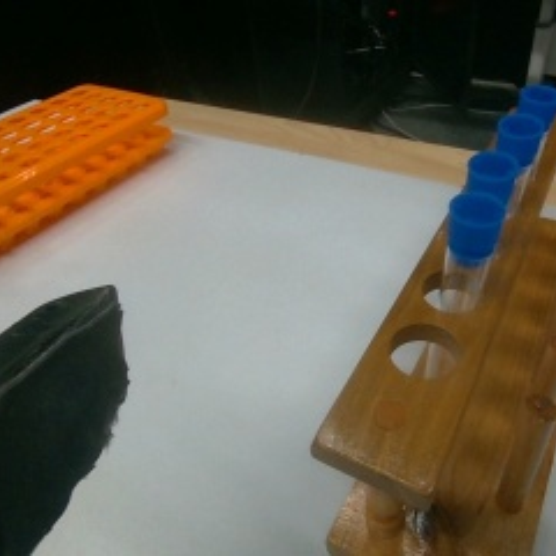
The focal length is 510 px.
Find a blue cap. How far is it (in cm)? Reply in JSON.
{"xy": [520, 126], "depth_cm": 18.9}
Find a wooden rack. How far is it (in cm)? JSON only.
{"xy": [441, 441], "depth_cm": 13.6}
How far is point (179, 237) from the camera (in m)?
0.370
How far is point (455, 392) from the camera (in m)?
0.147
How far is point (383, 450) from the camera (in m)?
0.135
